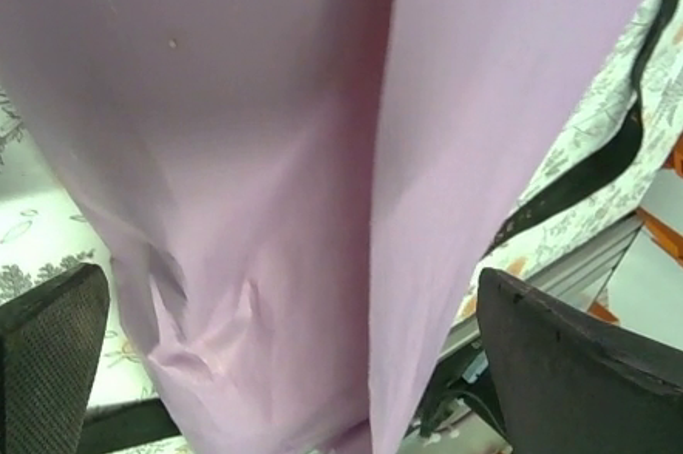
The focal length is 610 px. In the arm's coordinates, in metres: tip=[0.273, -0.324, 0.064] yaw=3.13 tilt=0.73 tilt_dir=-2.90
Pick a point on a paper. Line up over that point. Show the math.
Paper: at (260, 62)
Where the gripper would land: (219, 217)
Error right in the image: about 0.018 m
Error up in the image: about 0.040 m
Image right, in the arm's axes = (cos(yaw), sin(yaw)) = (cos(3.13), sin(3.13)) = (-1.000, 0.012)
Image up, in the arm's axes = (-sin(yaw), cos(yaw)) = (-0.012, -1.000)
Move = error right * image right + error up * image up = 0.018 * (-1.000, 0.012) + 0.040 * (-0.012, -1.000) = (-0.018, -0.040) m
New position = tip + move = (0.273, -0.324) + (-0.018, -0.040) = (0.255, -0.364) m
Length of the move = sqrt((-0.018)^2 + (-0.040)^2) = 0.044 m
Lined up before moving (within 0.02 m)? 0.044 >= 0.02, so no
